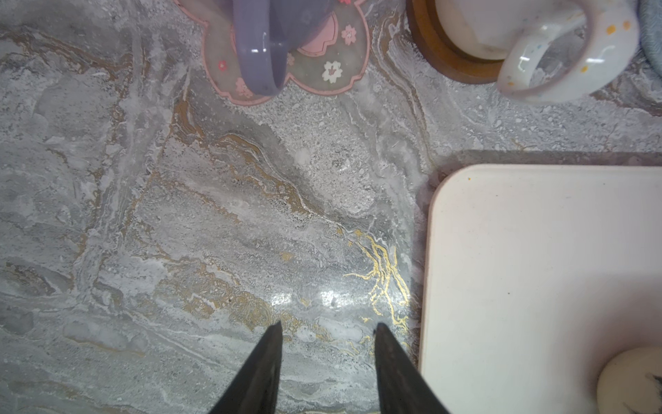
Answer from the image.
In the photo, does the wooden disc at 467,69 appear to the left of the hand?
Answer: no
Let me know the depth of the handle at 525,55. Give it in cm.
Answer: 11.9 cm
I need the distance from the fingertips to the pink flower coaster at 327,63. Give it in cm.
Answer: 16.3 cm
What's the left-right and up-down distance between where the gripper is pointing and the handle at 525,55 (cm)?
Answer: right by 10.3 cm, up by 9.8 cm
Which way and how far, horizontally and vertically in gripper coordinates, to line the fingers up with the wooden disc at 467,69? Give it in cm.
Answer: right by 10.0 cm, up by 9.3 cm
